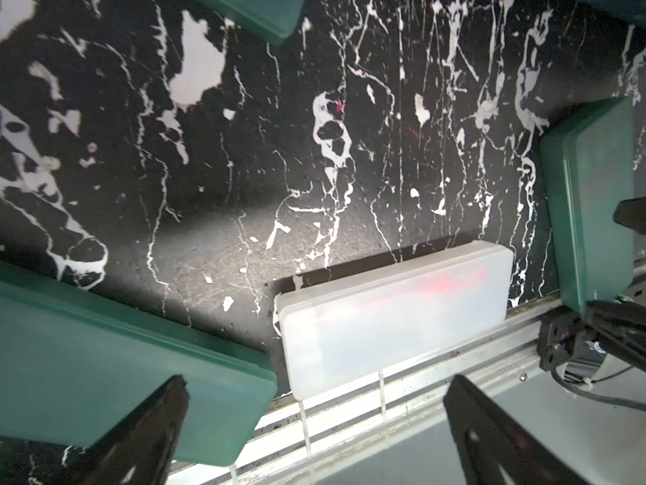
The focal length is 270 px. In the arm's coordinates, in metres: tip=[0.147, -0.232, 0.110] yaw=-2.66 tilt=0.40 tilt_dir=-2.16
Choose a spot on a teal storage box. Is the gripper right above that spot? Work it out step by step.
Teal storage box: at (54, 357)
Spot straight below the gripper: (268, 276)
Gap right in the picture ≈ -0.110 m
Gap up in the picture ≈ -0.014 m
Picture right, in the arm's axes = (cos(yaw), sin(yaw)) = (cos(-2.66), sin(-2.66)) = (-0.886, -0.463)
Picture up, in the arm's axes = (-sin(yaw), cos(yaw)) = (0.463, -0.886)
Move = gap right × picture right + gap up × picture up = -0.110 × (-0.886, -0.463) + (-0.014) × (0.463, -0.886) = (0.091, 0.063) m
Goal = tip + move = (0.147, -0.232) + (0.091, 0.063) = (0.238, -0.169) m
Distance to move = √(0.091² + 0.063²) = 0.111 m
Lined up (within 0.02 m)? 0.111 ≥ 0.02, so no
